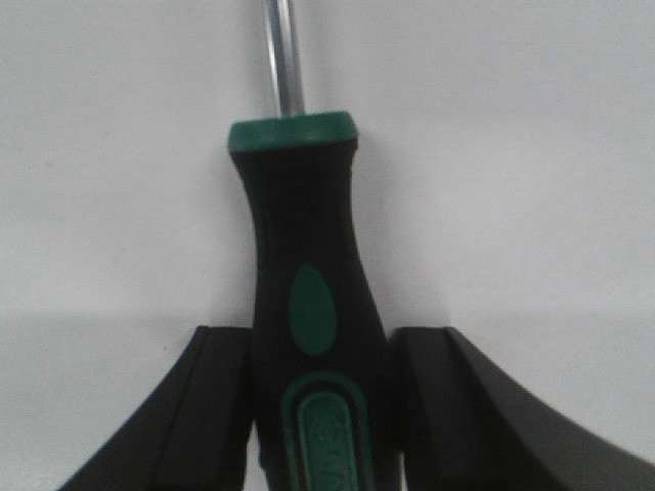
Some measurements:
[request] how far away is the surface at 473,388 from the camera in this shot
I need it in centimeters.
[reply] ~8.9 centimeters
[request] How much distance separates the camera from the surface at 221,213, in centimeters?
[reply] ~11.7 centimeters
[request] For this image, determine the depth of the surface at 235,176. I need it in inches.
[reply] ~4.5 inches
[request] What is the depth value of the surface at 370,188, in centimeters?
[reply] ~11.5 centimeters
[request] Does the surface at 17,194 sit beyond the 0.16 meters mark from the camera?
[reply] no
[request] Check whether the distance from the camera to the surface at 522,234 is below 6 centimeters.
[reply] no
